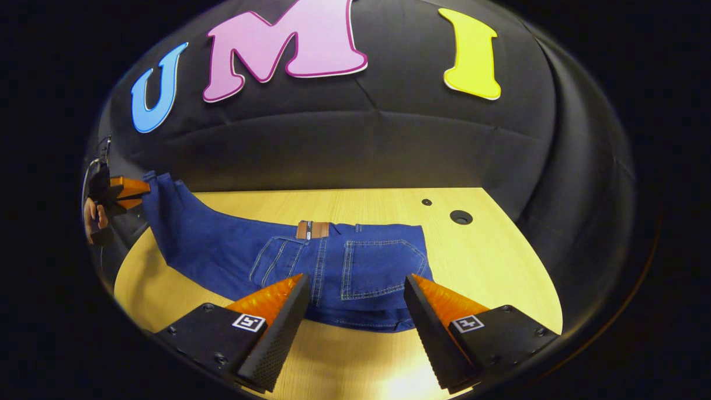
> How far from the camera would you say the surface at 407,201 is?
44.4 cm
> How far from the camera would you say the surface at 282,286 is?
11.8 cm
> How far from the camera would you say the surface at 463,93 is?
28.8 cm
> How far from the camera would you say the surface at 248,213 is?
42.5 cm
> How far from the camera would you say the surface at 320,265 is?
26.6 cm
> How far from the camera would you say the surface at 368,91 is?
30.5 cm
